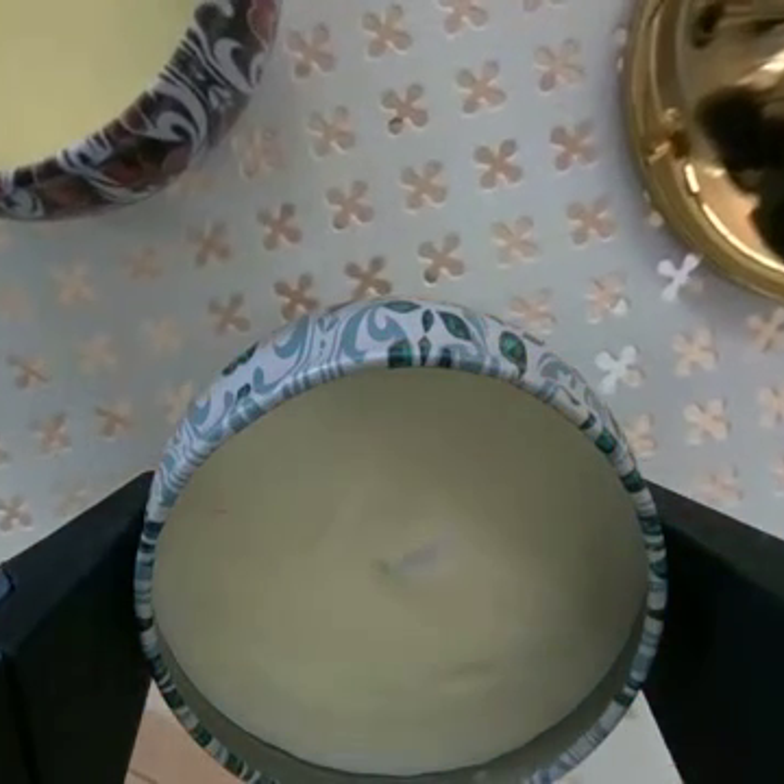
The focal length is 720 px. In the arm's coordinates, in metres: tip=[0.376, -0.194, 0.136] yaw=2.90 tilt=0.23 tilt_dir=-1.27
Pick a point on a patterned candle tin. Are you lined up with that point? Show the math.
Patterned candle tin: at (403, 536)
Where the gripper would land: (397, 514)
Error right in the image ≈ 0.001 m
Error up in the image ≈ 0.005 m (measured in the arm's xy plane; from this camera angle, the point appears below the landing spot)
Image right, in the arm's axes = (cos(yaw), sin(yaw)) = (cos(2.90), sin(2.90)) = (-0.971, 0.239)
Image up, in the arm's axes = (-sin(yaw), cos(yaw)) = (-0.239, -0.971)
Move = error right × image right + error up × image up = 0.001 × (-0.971, 0.239) + 0.005 × (-0.239, -0.971) = (-0.002, -0.005) m
New position = tip + move = (0.376, -0.194) + (-0.002, -0.005) = (0.374, -0.199) m
Length of the move = √((-0.002)² + (-0.005)²) = 0.005 m
Lined up (within 0.02 m)? 0.005 < 0.02, so yes
